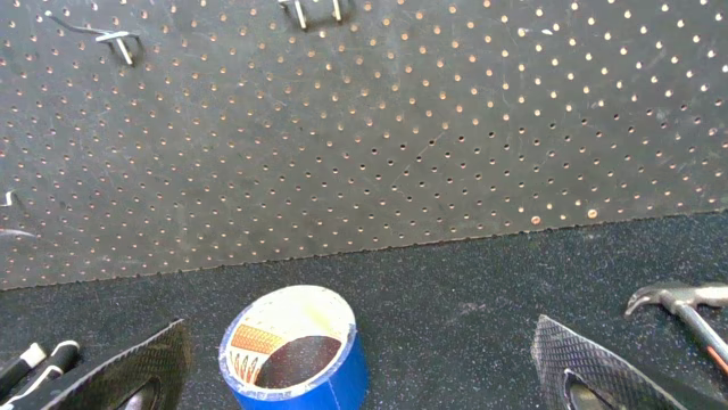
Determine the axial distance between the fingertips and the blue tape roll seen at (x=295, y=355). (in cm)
I'd say 11.9 centimeters.
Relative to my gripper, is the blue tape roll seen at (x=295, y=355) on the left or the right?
Left, I think.
